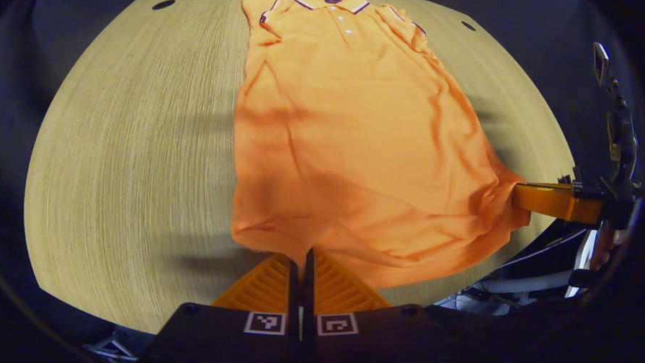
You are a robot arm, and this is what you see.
Estimate the camera's range to the orange polo shirt near (344, 122). Use inches. Round it. approximately 7 in
So how far away from us is pixel (313, 2) in this picture, in inches? Round it. approximately 11 in
am i right that pixel (152, 137) is further from camera than pixel (449, 189)
Answer yes or no. no
Please report the distance between the lens and pixel (183, 99). Use inches. Round it. approximately 7 in
